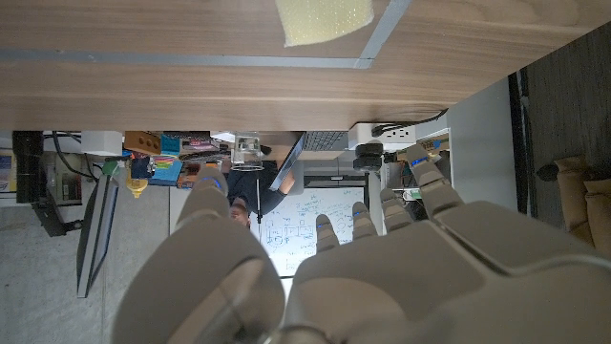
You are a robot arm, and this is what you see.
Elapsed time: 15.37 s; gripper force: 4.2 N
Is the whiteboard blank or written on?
Written on
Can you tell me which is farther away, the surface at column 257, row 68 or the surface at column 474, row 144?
Of the surface at column 257, row 68 and the surface at column 474, row 144, the more remote from the camera is the surface at column 474, row 144.
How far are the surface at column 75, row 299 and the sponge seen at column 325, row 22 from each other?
The segment joining the surface at column 75, row 299 and the sponge seen at column 325, row 22 has a length of 177.2 cm.
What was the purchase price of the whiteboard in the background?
The photo does not reveal what the whiteboard cost.
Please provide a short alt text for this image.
An upside-down view past a robotic hand shows a wooden tabletop with a cluttered office workspace beyond it.
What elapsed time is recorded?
The recorded elapsed time is 15.37 s.
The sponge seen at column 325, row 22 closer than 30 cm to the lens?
Yes.
